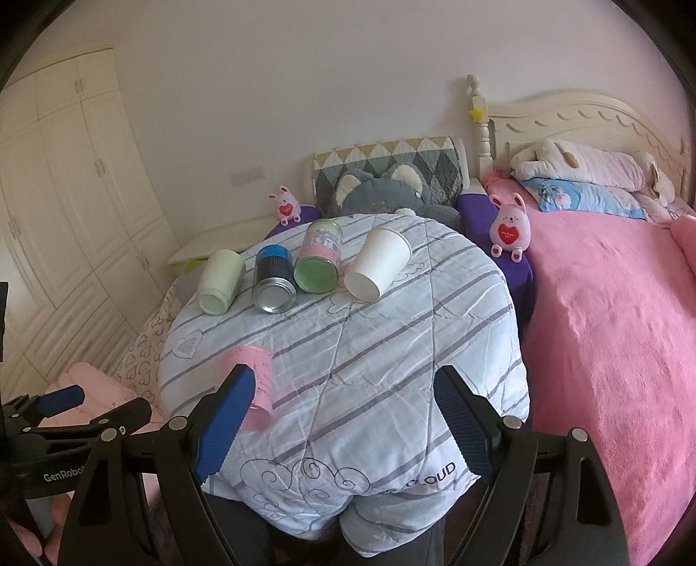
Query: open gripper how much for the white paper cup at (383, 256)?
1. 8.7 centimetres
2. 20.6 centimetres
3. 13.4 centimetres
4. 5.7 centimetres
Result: 4.
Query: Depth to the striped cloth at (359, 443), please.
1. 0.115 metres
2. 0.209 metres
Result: 2.
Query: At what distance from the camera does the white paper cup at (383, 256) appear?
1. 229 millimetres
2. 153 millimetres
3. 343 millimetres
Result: 3.
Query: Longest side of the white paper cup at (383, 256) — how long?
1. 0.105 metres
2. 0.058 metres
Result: 1.
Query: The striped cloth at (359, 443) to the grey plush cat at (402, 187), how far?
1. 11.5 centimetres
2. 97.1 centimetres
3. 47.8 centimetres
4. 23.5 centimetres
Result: 2.
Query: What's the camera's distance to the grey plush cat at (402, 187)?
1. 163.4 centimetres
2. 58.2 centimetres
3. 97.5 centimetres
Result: 3.
